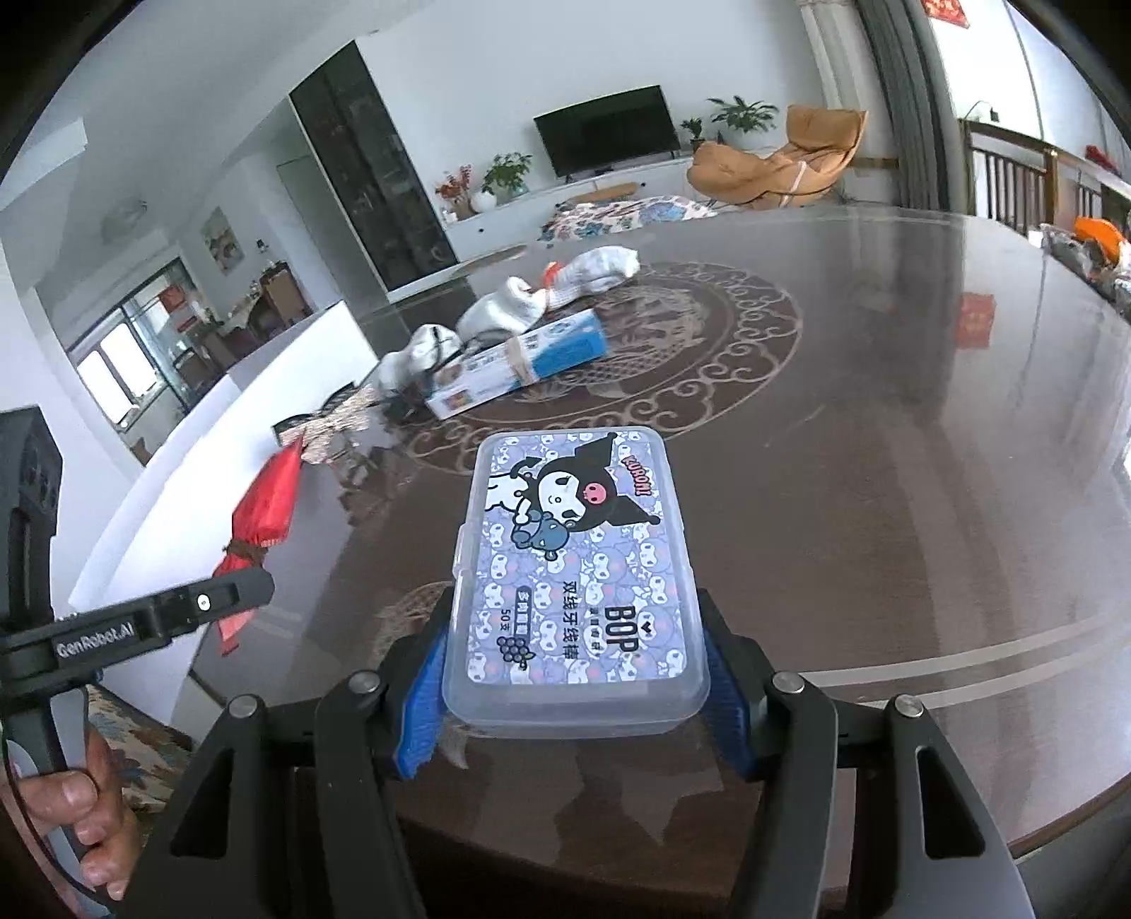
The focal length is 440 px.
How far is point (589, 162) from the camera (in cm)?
237.4
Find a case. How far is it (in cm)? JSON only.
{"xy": [575, 633], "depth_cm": 9.4}
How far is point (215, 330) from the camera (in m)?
3.204
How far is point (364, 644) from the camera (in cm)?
20.5
